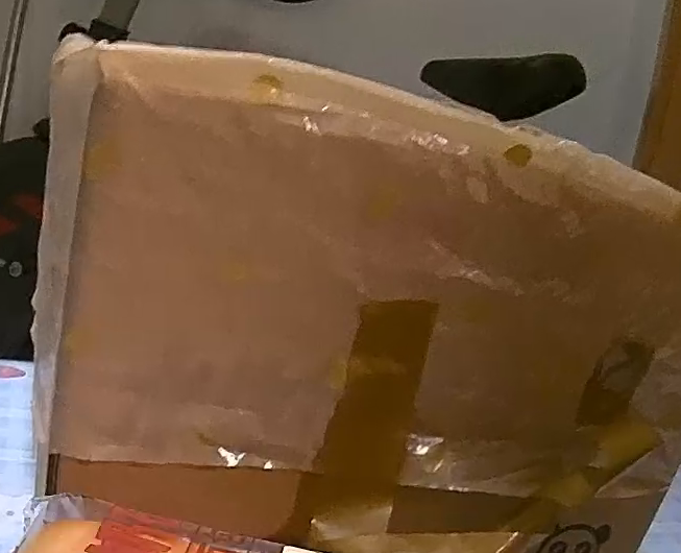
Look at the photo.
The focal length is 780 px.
Question: Along the viewing direction, how far away is the spot at pixel 680,109 (centimeters)? Format: JSON
Answer: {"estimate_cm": 74}

Question: Which one is less deep in the scene, the spot at pixel 185,551 or the spot at pixel 202,511? Format: JSON
Answer: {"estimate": "spot at pixel 185,551"}

Question: What's the distance from my viewpoint to the spot at pixel 23,426 (centimeters)? Format: JSON
Answer: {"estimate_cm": 42}

Question: Give me the depth of the spot at pixel 483,470. (in centimeters) Format: JSON
Answer: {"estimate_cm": 30}

Question: Determine whether the spot at pixel 513,317 is positioned at a distance of less than 40 centimeters from the camera. Format: JSON
Answer: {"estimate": true}

Question: the camera and the spot at pixel 600,382 less than 50 centimeters apart? Format: JSON
Answer: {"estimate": true}

